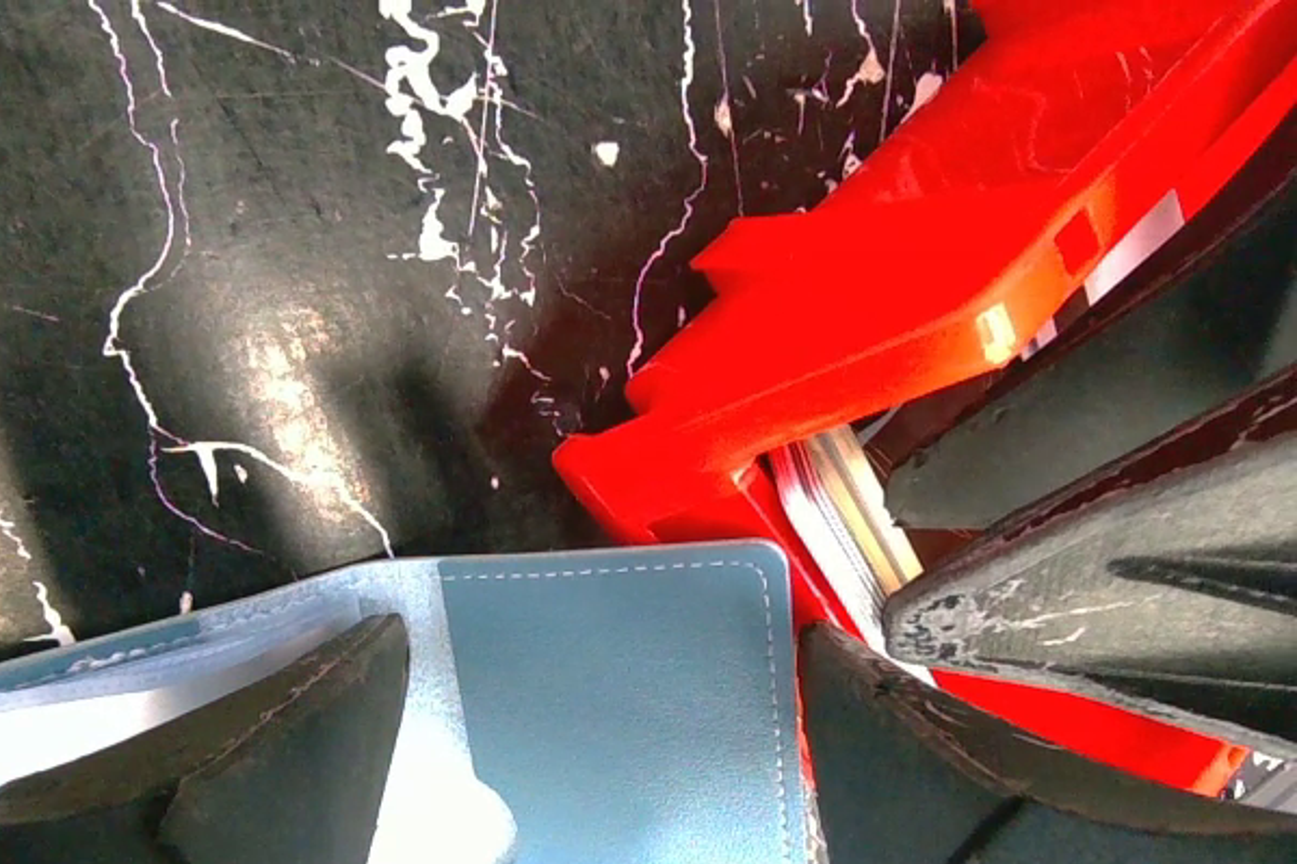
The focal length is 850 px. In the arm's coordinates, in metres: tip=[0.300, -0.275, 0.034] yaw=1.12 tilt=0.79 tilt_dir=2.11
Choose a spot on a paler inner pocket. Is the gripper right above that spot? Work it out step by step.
Paler inner pocket: pixel (42, 726)
Where the gripper would land: (596, 637)
Offset right in the image ≈ -0.084 m
Offset up in the image ≈ -0.002 m
Image right, in the arm's axes = (cos(yaw), sin(yaw)) = (cos(1.12), sin(1.12)) = (0.436, 0.900)
Image up, in the arm's axes = (-sin(yaw), cos(yaw)) = (-0.900, 0.436)
Move = offset right · image right + offset up · image up = -0.084 · (0.436, 0.900) + (-0.002) · (-0.900, 0.436) = (-0.035, -0.076) m
New position = tip + move = (0.300, -0.275) + (-0.035, -0.076) = (0.265, -0.351) m
Length of the move = √((-0.035)² + (-0.076)²) = 0.084 m
Lined up (within 0.02 m)? 0.084 ≥ 0.02, so no
